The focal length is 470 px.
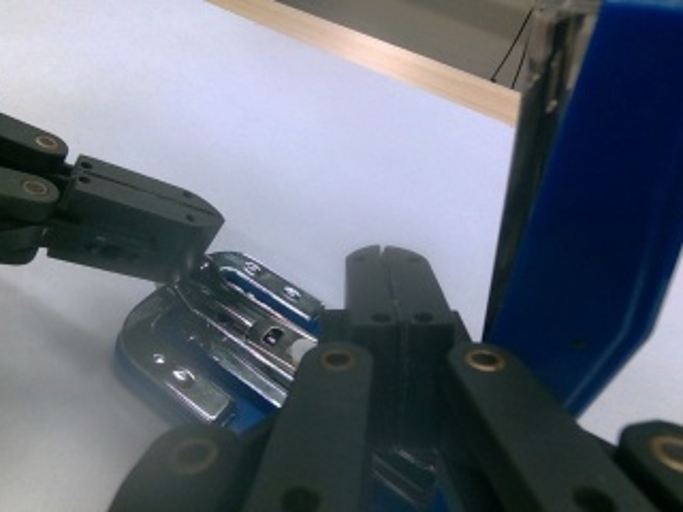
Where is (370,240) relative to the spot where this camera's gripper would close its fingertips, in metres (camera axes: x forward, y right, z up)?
(0.090, 0.004, 0.013)

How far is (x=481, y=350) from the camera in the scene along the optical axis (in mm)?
68

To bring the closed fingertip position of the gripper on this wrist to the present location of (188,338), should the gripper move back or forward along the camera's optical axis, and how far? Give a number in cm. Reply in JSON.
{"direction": "forward", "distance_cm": 2.5}

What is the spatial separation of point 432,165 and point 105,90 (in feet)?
0.614

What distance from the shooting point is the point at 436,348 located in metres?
0.075

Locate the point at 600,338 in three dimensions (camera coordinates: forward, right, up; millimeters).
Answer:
(79, 44, -14)

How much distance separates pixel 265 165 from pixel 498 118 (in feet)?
0.630

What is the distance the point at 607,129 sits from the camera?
0.218 feet

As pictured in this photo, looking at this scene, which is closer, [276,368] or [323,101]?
[276,368]

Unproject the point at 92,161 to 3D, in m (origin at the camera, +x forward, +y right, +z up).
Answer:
(0.118, -0.063, 0.024)

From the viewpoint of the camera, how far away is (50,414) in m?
0.135

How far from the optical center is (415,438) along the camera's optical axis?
7.8 cm

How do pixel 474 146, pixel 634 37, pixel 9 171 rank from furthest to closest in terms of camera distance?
1. pixel 474 146
2. pixel 9 171
3. pixel 634 37

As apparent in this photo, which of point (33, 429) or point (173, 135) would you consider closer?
point (33, 429)

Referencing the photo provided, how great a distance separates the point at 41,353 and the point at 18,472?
0.123ft

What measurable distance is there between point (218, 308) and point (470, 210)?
0.135 m

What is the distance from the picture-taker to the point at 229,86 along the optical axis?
279 millimetres

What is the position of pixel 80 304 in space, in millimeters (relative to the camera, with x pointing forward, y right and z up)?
(162, -92, -17)

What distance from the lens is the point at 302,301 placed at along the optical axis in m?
0.153

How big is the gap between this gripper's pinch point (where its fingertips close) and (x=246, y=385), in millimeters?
48

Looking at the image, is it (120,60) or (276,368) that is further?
(120,60)

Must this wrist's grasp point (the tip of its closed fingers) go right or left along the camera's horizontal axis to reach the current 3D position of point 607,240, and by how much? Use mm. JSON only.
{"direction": "right", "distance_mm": 33}

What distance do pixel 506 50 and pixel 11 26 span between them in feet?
3.976

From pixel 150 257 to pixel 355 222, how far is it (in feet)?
0.341

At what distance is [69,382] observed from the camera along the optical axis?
142 mm

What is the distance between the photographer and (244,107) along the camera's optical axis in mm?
265

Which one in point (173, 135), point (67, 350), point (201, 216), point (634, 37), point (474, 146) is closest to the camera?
point (634, 37)
